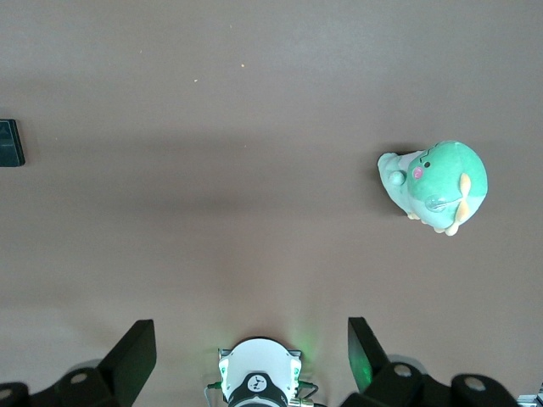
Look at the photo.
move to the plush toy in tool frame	Right by 23 cm, up by 6 cm and forward by 28 cm
